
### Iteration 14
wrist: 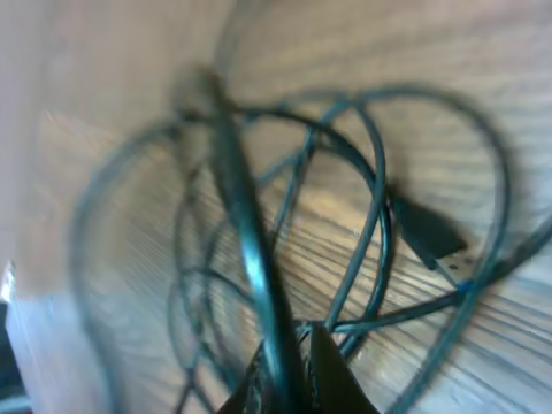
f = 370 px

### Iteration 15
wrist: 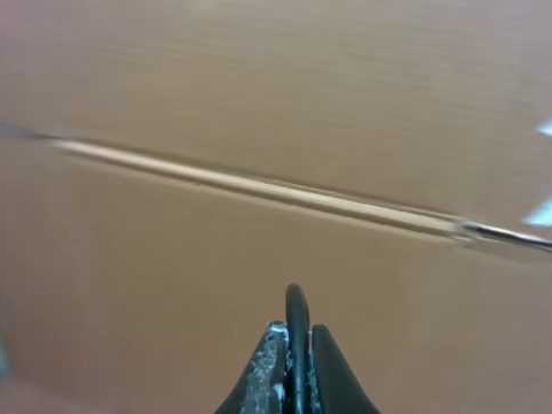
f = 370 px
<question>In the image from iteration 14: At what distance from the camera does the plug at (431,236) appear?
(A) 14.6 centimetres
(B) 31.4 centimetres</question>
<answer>A</answer>
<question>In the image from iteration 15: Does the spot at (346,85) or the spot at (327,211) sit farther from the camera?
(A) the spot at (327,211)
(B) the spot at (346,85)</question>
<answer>A</answer>
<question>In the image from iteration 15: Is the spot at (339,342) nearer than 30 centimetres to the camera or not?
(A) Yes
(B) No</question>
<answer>B</answer>
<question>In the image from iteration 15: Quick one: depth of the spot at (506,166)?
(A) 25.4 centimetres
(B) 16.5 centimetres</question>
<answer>A</answer>
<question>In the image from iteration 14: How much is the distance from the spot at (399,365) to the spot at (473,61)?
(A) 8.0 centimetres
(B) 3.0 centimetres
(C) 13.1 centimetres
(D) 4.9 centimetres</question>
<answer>C</answer>
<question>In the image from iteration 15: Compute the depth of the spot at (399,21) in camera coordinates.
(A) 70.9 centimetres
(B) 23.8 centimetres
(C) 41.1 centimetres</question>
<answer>B</answer>
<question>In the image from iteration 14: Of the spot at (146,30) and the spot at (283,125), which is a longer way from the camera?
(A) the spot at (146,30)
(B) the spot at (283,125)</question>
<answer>A</answer>
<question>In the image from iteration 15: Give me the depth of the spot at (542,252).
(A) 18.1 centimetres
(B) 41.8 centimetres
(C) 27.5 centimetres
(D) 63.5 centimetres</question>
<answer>C</answer>
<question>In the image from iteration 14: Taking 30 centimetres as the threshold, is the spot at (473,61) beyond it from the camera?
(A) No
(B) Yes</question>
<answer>A</answer>
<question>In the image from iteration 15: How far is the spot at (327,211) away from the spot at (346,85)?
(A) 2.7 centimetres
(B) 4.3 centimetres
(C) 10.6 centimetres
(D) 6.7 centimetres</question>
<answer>C</answer>
